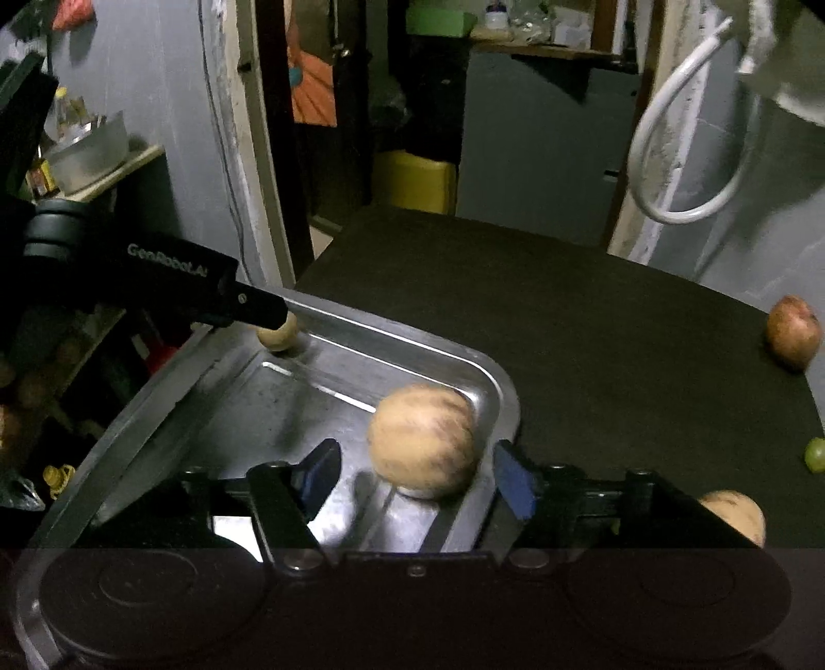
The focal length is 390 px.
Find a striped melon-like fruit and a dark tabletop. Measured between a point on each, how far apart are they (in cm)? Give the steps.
Striped melon-like fruit: at (423, 438), depth ≈ 14.3 cm
Dark tabletop: at (593, 335), depth ≈ 25.4 cm
Difference across the image ≈ 13.1 cm
Depth difference = 25.4 − 14.3 = 11.1 cm
Total distance = √(difference across the image² + depth difference²) = √(13.1² + 11.1²) = 17.2 cm
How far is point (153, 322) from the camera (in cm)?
95.3
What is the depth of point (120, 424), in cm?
17.7
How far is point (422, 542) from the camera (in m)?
0.162
